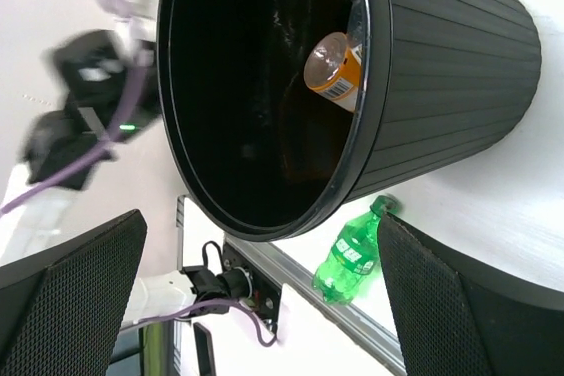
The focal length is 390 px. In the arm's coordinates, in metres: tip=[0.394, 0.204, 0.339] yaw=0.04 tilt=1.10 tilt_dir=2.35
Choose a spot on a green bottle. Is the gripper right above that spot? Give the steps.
Green bottle: pixel (353, 256)
Going straight down, the gripper lands at: (561, 155)
Error right in the picture ~ -0.189 m
Error up in the picture ~ -0.143 m
Picture right, in the arm's axes = (cos(yaw), sin(yaw)) = (cos(0.04), sin(0.04)) = (0.999, 0.040)
Picture up, in the arm's axes = (-sin(yaw), cos(yaw)) = (-0.040, 0.999)
Move = error right * picture right + error up * picture up = -0.189 * (0.999, 0.040) + (-0.143) * (-0.040, 0.999) = (-0.183, -0.150) m
New position = tip + move = (0.394, 0.204) + (-0.183, -0.150) = (0.211, 0.054) m
Length of the move = sqrt((-0.183)**2 + (-0.150)**2) = 0.237 m
Lined up (within 0.02 m)? 0.237 >= 0.02, so no
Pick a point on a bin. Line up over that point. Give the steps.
Bin: pixel (271, 156)
Going straight down, the gripper lands at: (561, 155)
Error right in the picture ~ -0.184 m
Error up in the picture ~ -0.008 m
Picture right, in the arm's axes = (cos(yaw), sin(yaw)) = (cos(0.04), sin(0.04)) = (0.999, 0.040)
Picture up, in the arm's axes = (-sin(yaw), cos(yaw)) = (-0.040, 0.999)
Move = error right * picture right + error up * picture up = -0.184 * (0.999, 0.040) + (-0.008) * (-0.040, 0.999) = (-0.183, -0.015) m
New position = tip + move = (0.394, 0.204) + (-0.183, -0.015) = (0.211, 0.189) m
Length of the move = sqrt((-0.183)**2 + (-0.015)**2) = 0.184 m
Lined up already (within 0.02 m)? 0.184 >= 0.02, so no
